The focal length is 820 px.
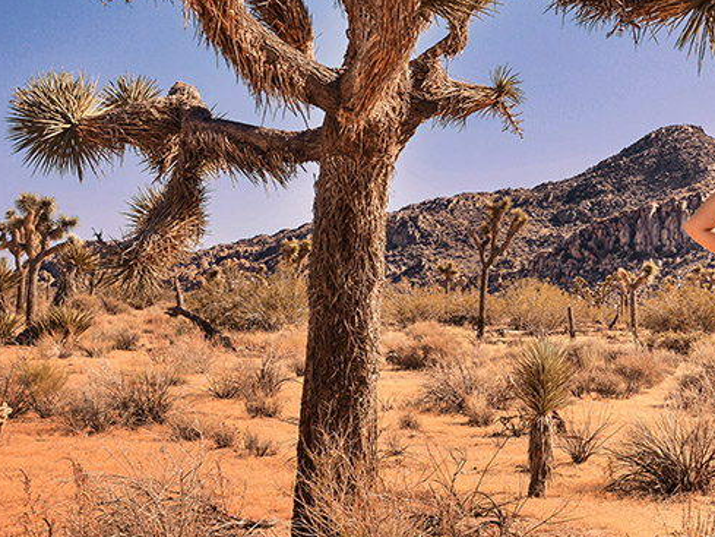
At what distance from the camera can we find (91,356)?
64.7 ft

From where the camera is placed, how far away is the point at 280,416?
1327cm

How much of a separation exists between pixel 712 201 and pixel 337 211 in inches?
102

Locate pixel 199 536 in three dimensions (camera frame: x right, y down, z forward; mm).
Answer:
(-860, 1545, 5278)

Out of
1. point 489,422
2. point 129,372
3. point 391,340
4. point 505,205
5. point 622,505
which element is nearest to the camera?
point 622,505

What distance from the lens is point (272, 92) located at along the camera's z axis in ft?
18.9

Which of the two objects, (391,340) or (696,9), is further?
(391,340)

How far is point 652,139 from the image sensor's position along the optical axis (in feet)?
225

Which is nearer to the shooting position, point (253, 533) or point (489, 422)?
point (253, 533)

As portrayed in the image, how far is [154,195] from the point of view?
698 centimetres

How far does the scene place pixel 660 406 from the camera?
13.4 metres

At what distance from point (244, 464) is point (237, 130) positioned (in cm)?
502

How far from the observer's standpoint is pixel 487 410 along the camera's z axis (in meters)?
12.5

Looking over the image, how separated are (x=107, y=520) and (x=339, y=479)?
128cm

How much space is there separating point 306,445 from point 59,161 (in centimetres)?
297

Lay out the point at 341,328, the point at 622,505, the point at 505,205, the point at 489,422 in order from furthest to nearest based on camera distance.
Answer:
the point at 505,205 → the point at 489,422 → the point at 622,505 → the point at 341,328

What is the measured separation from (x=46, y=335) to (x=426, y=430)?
11901 mm

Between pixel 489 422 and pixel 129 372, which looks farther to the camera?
pixel 129 372

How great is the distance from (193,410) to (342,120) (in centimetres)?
790

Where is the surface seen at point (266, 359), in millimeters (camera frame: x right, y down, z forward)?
(-1431, 1518, 15013)

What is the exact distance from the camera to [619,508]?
24.5 ft

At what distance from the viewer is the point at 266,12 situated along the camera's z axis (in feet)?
22.0

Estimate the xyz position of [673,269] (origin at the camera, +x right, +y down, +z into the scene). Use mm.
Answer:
(18855, 192, 46520)
